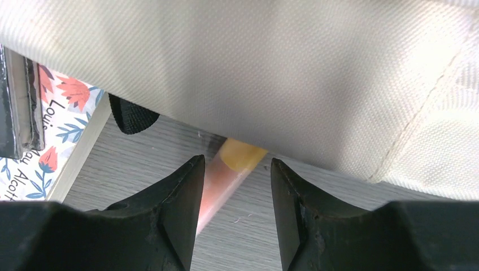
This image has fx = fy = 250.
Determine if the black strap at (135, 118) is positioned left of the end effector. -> Yes
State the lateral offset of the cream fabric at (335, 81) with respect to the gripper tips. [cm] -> 3.3 cm to the right
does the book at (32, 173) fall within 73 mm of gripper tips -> No
